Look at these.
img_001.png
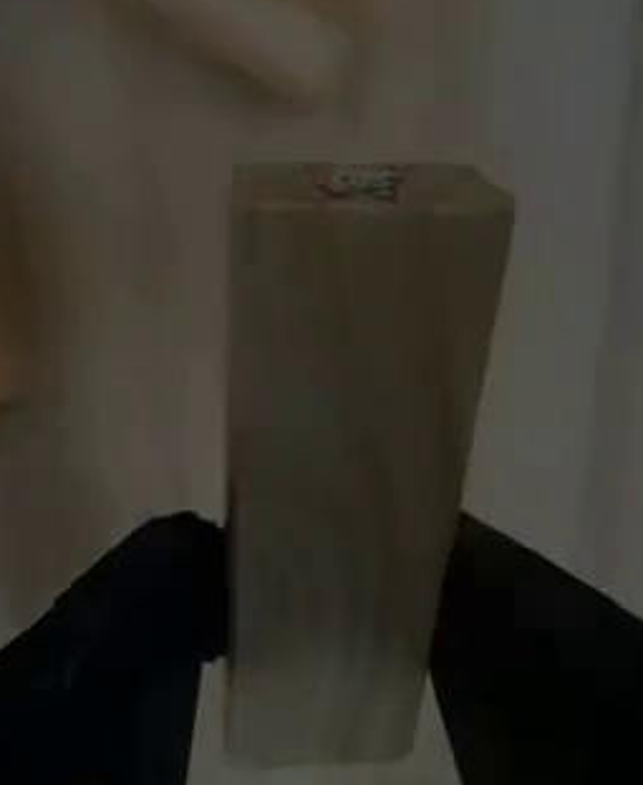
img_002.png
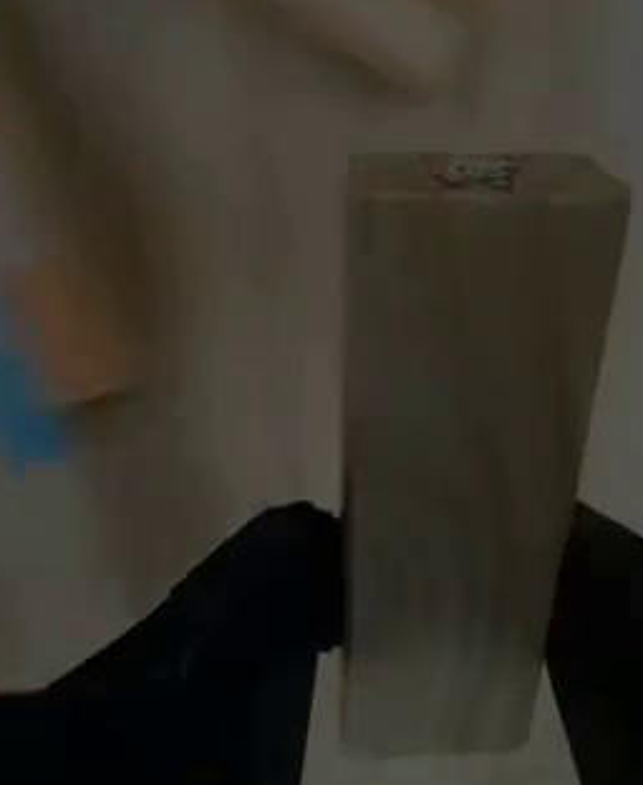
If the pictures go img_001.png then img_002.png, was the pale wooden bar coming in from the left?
yes

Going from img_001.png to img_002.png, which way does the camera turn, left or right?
left

